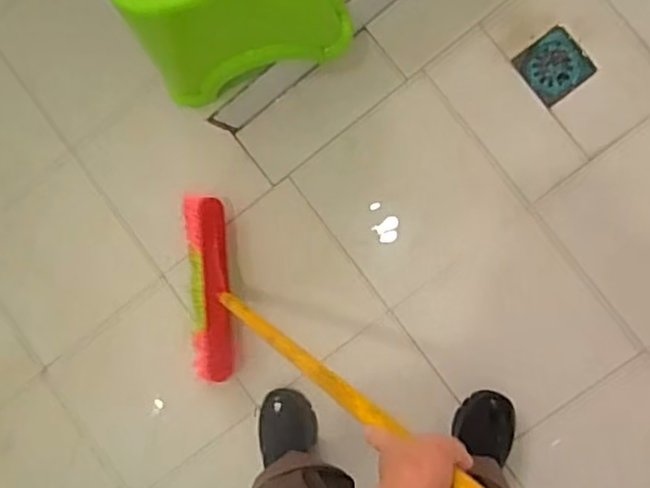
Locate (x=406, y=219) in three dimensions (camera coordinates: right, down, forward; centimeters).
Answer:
(14.2, -4.5, 117.0)

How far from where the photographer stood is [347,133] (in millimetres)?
1179

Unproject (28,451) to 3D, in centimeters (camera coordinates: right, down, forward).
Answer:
(-57.8, 40.2, 128.7)

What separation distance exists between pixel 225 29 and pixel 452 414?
733mm

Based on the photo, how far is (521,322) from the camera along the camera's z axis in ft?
3.782

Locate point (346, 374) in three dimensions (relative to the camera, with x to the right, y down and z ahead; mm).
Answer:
(35, 229, 1171)

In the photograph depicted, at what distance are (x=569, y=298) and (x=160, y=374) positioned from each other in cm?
76.3

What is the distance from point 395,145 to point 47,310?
29.57 inches

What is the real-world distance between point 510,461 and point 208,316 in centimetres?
57.0

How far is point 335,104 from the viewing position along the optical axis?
1.171 meters

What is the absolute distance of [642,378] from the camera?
112.7 cm

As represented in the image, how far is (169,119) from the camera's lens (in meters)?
1.201

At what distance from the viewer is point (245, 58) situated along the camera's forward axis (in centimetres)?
95.8

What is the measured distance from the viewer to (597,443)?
112.5cm

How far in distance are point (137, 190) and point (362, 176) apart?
42.5 cm

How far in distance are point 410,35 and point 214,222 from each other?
475mm

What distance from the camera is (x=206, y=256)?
1.125 m

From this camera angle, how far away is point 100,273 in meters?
1.281

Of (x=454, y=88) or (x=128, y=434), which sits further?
(x=128, y=434)
